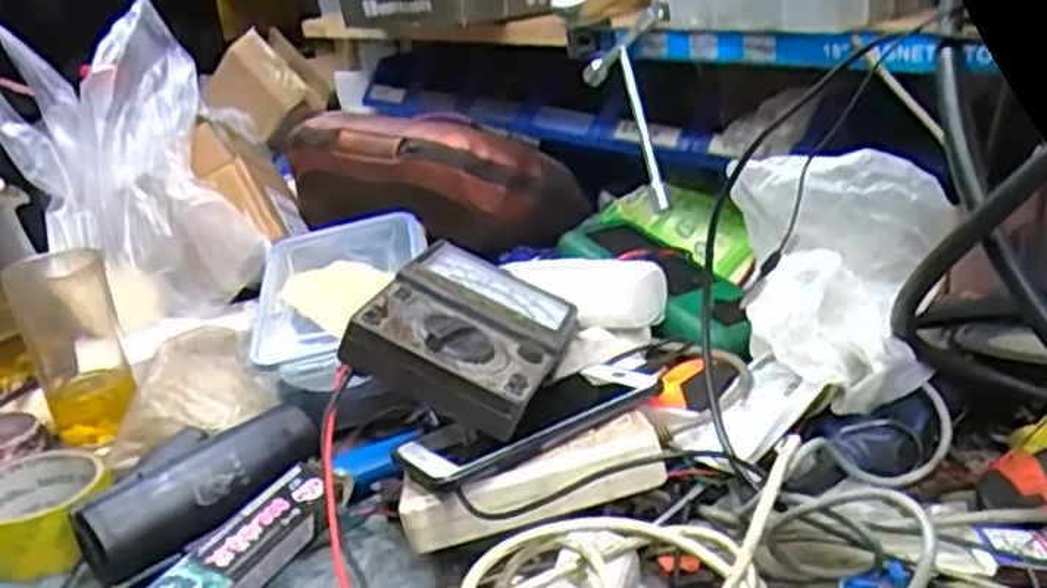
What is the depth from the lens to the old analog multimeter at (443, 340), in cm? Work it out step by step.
Edges: (371, 298), (543, 383)
Actual span across the view ≈ 12.1 cm
Apparent span = √((543 − 371)² + (383 − 298)²) = 192 px
Focal length ≈ 910 px
Depth = focal length × actual span / apparent span = 910 × 12.1 / 192 = 57.3 cm
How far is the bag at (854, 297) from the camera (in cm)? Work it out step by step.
Edges: (849, 152), (847, 414)
Actual span across the view ≈ 15.2 cm
Apparent span = √((849 − 847)² + (414 − 152)²) = 262 px
Depth = focal length × actual span / apparent span = 910 × 15.2 / 262 = 52.8 cm
